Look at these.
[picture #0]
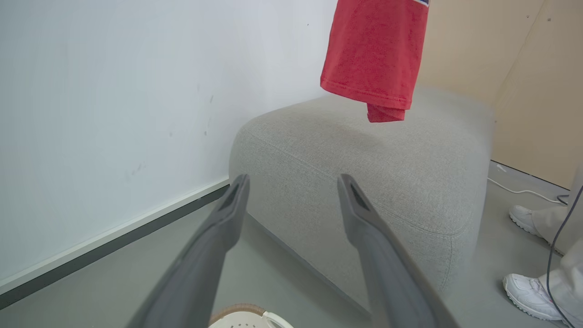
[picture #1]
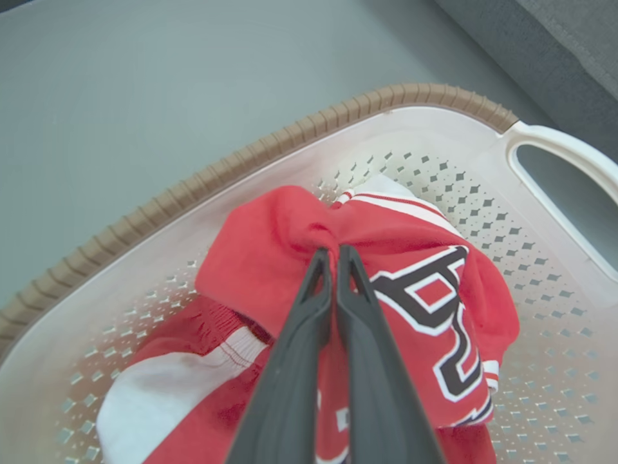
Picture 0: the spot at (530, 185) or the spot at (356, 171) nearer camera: The spot at (356, 171).
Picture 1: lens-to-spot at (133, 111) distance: 31.5 cm.
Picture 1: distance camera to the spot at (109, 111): 31.2 cm.
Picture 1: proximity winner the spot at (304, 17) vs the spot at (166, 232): The spot at (166, 232).
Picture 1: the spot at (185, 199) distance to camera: 15.3 cm.
